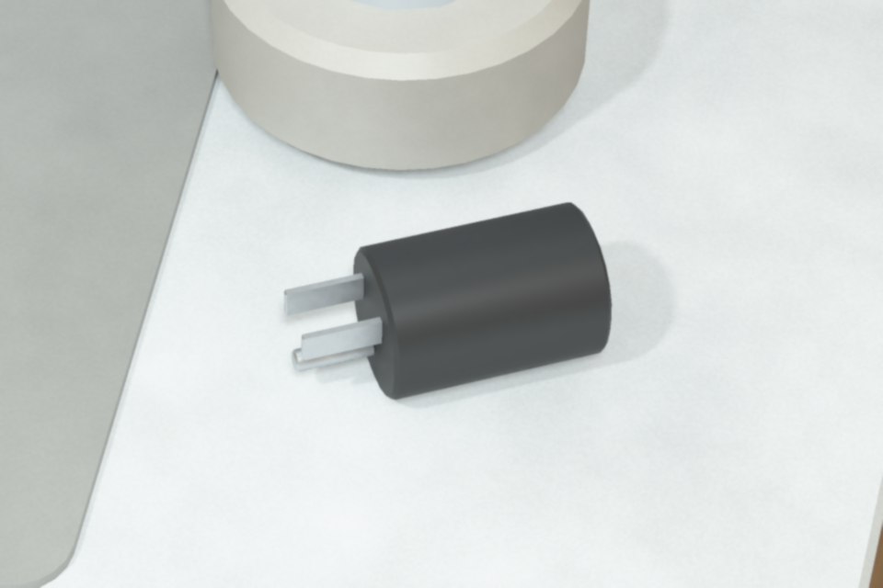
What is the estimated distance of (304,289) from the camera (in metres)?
0.578

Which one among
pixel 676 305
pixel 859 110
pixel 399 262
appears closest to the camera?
pixel 399 262

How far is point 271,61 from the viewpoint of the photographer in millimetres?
617

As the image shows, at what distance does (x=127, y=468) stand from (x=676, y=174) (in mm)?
146

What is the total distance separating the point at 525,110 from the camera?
62.8 cm

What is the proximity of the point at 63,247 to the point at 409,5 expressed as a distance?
91 mm

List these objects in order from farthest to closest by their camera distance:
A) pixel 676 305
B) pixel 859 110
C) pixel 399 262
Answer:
pixel 859 110
pixel 676 305
pixel 399 262

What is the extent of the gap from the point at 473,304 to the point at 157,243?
0.268ft

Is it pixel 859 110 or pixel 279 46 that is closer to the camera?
pixel 279 46

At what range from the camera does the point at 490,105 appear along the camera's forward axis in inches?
24.38

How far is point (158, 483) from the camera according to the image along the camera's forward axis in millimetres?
573

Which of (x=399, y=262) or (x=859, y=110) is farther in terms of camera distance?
(x=859, y=110)

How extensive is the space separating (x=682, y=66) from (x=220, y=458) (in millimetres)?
157

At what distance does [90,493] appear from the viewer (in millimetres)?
569

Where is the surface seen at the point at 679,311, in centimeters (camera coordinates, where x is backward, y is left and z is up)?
(-60.9, -5.1, -0.4)

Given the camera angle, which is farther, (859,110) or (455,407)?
(859,110)

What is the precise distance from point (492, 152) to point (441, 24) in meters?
0.034

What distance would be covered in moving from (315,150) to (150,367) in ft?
0.219

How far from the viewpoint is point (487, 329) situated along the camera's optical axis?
1.881ft

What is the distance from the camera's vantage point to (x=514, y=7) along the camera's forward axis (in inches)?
24.32

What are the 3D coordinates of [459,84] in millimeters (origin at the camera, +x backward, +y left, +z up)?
(-611, -4, 45)

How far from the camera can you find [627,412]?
1.934 ft

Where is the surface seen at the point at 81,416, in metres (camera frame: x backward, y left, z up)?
(-0.581, 0.074, -0.025)
